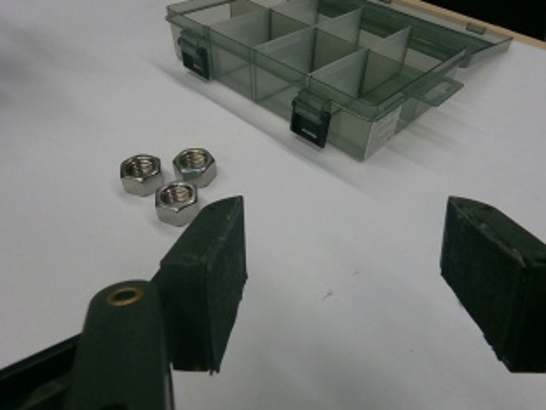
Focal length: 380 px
Width-wise, the shiny steel hex nut near <177, 201> comes in at 2 cm.
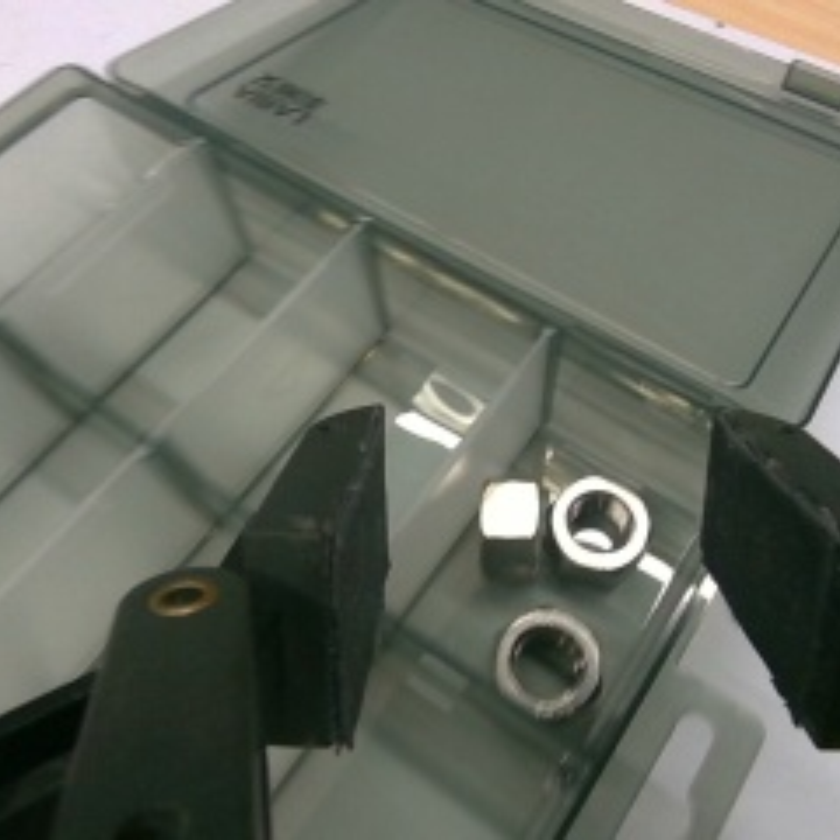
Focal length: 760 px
Width-wise, the steel nut near <512, 512> comes in at 1 cm.
